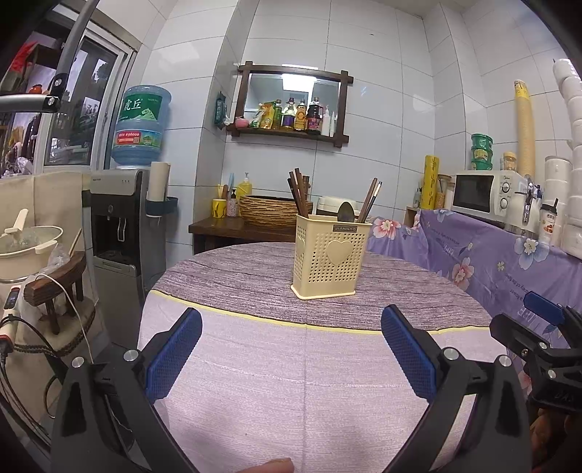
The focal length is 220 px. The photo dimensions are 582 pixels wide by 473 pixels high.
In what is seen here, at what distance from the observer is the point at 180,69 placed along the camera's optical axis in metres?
0.820

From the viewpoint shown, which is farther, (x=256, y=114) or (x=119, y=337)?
(x=256, y=114)

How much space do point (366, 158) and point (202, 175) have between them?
1025 mm

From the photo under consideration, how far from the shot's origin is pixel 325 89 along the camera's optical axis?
1.232 m

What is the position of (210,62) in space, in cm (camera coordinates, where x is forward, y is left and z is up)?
(82.2, 42.8, 95.5)

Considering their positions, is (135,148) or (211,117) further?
(211,117)

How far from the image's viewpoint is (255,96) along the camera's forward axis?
49.21 inches

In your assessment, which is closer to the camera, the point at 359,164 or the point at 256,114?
the point at 256,114

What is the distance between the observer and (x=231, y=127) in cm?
123.6

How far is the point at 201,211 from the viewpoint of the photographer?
3.691 ft

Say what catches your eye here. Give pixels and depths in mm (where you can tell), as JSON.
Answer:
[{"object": "round table", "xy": [255, 382], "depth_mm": 211}, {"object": "metal spoon", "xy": [346, 211], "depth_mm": 458}, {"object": "cream perforated utensil holder", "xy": [329, 257], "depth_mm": 409}, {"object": "wicker basket", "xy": [269, 211], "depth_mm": 998}, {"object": "microwave", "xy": [484, 193]}, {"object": "water dispenser", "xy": [120, 226]}]

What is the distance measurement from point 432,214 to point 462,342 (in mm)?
1036

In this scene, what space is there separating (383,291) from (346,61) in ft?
5.170

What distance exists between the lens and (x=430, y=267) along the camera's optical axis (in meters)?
1.024

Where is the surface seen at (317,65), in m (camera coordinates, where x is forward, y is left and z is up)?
(1.176, -0.177, 1.241)

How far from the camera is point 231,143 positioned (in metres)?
1.317

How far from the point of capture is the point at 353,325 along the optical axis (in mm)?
345

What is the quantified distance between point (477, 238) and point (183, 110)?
151.7 centimetres
